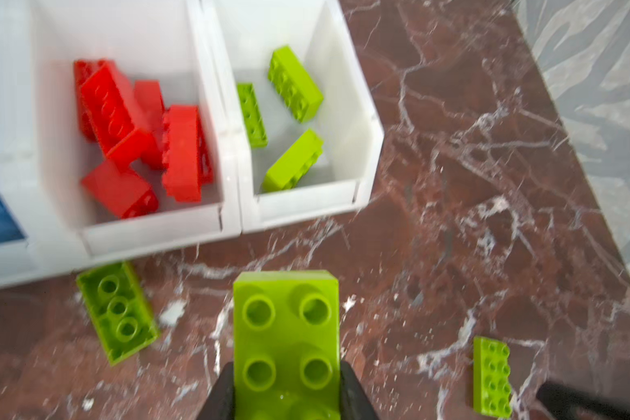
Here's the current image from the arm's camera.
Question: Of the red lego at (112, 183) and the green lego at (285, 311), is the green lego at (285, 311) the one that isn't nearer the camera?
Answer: No

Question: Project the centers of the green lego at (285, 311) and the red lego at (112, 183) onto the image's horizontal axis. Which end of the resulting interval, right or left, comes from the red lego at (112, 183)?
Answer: Left

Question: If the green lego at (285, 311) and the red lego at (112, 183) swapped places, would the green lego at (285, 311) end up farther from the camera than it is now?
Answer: Yes

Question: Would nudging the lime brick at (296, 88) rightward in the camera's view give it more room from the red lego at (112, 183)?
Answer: Yes

